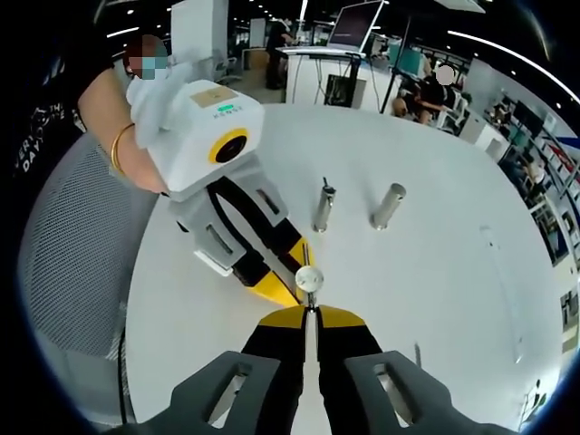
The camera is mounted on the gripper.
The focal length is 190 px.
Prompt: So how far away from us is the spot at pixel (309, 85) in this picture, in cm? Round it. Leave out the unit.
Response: 158

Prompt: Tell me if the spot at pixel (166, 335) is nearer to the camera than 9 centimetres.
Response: No

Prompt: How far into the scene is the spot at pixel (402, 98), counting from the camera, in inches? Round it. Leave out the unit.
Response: 65

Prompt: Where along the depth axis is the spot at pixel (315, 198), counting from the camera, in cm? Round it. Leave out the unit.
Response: 26

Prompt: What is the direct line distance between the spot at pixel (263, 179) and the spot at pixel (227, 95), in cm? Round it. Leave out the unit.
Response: 8

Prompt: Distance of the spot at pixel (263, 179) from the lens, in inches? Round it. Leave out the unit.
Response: 6

